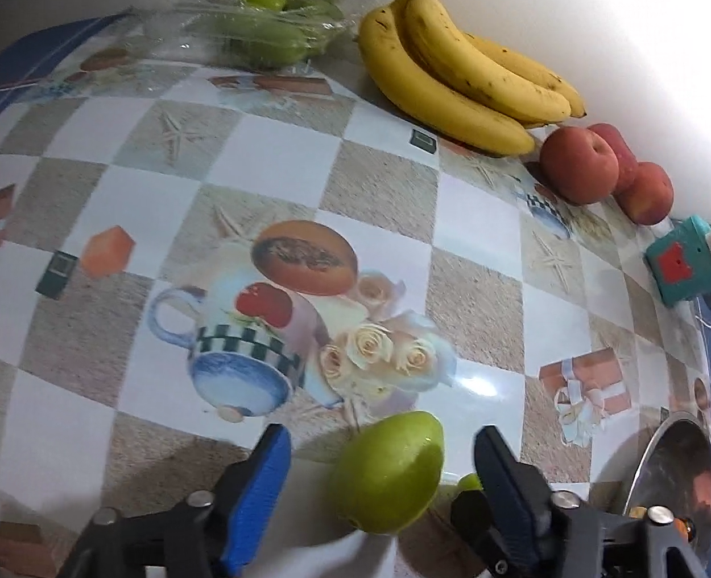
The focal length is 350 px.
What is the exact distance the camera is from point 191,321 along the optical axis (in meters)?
0.143

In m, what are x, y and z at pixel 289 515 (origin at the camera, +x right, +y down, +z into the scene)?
(-0.029, 0.091, 0.120)

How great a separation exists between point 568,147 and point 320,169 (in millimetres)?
206

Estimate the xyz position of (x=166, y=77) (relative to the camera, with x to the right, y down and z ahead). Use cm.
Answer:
(-14.6, -16.8, 20.6)

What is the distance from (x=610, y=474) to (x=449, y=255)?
0.615 ft

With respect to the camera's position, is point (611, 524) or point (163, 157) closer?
point (611, 524)

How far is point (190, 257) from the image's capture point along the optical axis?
155 mm

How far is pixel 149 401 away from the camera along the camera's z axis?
0.406 ft

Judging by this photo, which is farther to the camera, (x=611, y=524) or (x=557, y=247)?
(x=557, y=247)

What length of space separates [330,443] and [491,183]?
207mm

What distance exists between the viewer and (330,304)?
16.5cm

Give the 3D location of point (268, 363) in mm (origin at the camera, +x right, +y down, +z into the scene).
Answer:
(-38, 31, 145)

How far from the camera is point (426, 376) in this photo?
0.531 feet

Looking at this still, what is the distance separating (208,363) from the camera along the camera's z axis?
13.8cm

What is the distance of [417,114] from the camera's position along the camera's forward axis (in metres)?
0.236

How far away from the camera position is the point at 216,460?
0.399ft

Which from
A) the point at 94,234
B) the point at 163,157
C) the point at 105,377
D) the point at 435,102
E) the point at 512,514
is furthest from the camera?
the point at 435,102

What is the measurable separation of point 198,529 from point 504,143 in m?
0.289

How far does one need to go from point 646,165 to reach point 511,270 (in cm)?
28.2

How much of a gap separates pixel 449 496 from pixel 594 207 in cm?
30.8

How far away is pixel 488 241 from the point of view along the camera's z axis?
0.692 ft

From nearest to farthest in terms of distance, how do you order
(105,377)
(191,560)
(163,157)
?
(191,560) → (105,377) → (163,157)

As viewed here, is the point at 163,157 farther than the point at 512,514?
Yes
